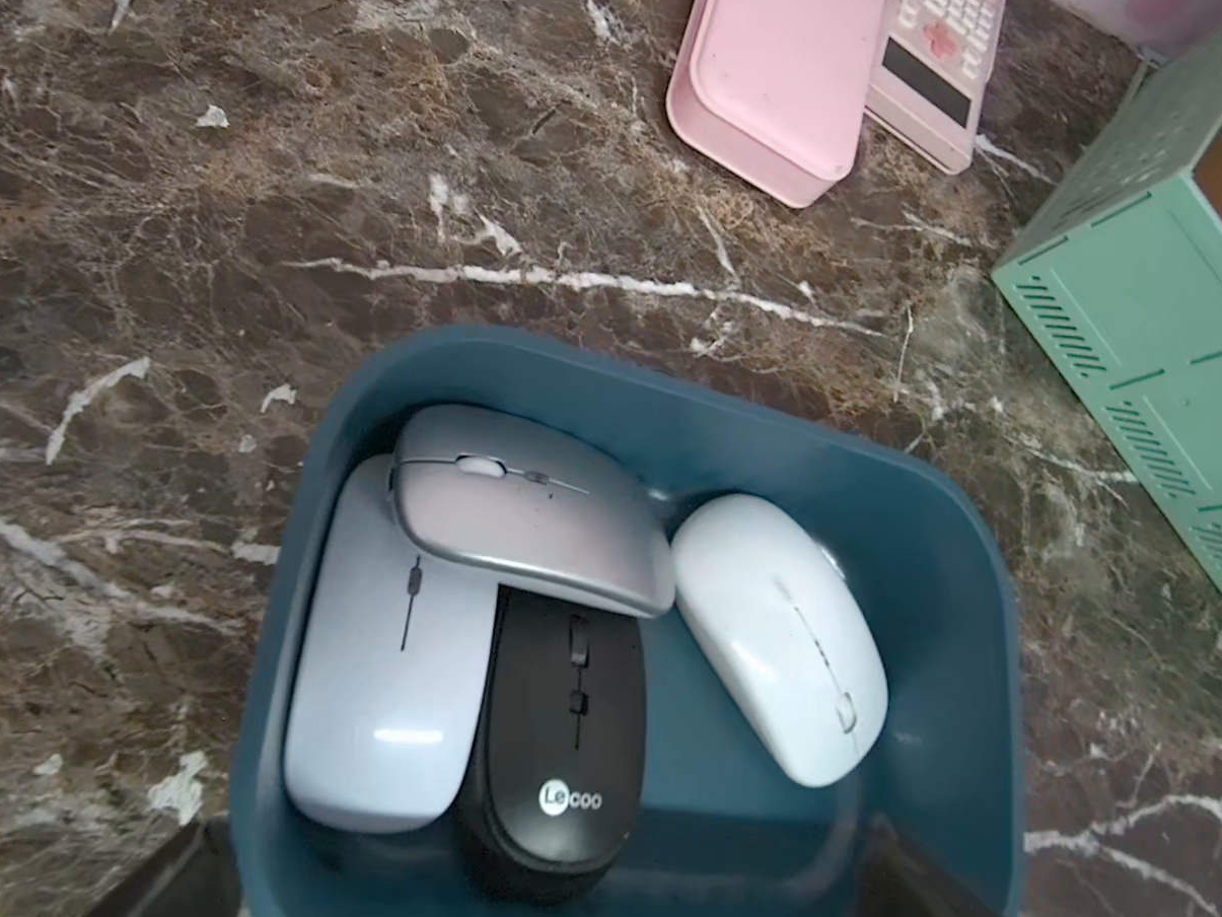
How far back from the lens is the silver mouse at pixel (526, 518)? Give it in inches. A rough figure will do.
8 in
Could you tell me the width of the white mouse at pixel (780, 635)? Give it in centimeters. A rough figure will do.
6 cm
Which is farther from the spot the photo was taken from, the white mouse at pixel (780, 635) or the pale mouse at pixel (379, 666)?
The white mouse
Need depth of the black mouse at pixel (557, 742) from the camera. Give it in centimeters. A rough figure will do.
21 cm
